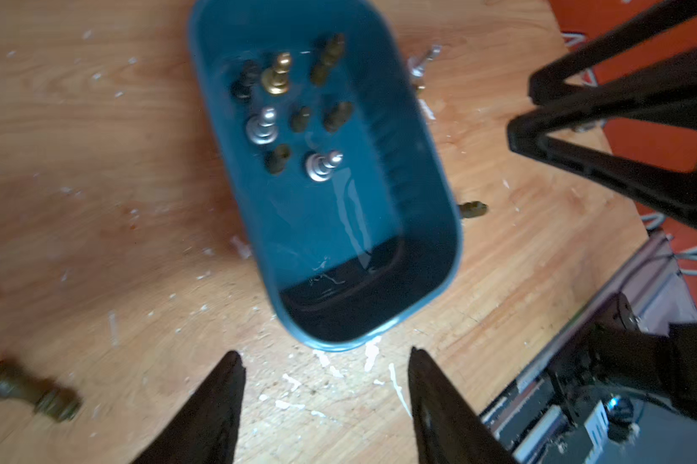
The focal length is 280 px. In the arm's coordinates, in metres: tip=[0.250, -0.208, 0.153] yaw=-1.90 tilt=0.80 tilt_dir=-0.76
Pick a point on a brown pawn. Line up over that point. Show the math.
Brown pawn: pixel (336, 45)
Spot straight below the gripper: (251, 314)
Gap right in the picture: about 0.049 m
Gap up in the picture: about 0.202 m
Picture right, in the arm's axes = (cos(yaw), sin(yaw)) = (cos(-1.90), sin(-1.90)) = (-0.323, -0.946)
Picture up, in the arm's axes = (-sin(yaw), cos(yaw)) = (0.946, -0.323)
Move = gap right * picture right + gap up * picture up = 0.049 * (-0.323, -0.946) + 0.202 * (0.946, -0.323) = (0.175, -0.112) m
Target = tip + move = (0.250, -0.208) + (0.175, -0.112) = (0.425, -0.320) m
Distance to move = sqrt(0.175^2 + (-0.112)^2) = 0.208 m
Lined up already (within 0.02 m)? 0.208 >= 0.02, so no
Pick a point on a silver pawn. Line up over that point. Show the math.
Silver pawn: pixel (322, 165)
Spot straight below the gripper: (251, 314)
Gap right in the picture: about 0.052 m
Gap up in the picture: about 0.115 m
Picture right, in the arm's axes = (cos(yaw), sin(yaw)) = (cos(-1.90), sin(-1.90)) = (-0.323, -0.946)
Picture up, in the arm's axes = (-sin(yaw), cos(yaw)) = (0.946, -0.323)
Move = gap right * picture right + gap up * picture up = 0.052 * (-0.323, -0.946) + 0.115 * (0.946, -0.323) = (0.092, -0.086) m
Target = tip + move = (0.250, -0.208) + (0.092, -0.086) = (0.342, -0.294) m
Distance to move = sqrt(0.092^2 + (-0.086)^2) = 0.126 m
Lined up already (within 0.02 m)? 0.126 >= 0.02, so no
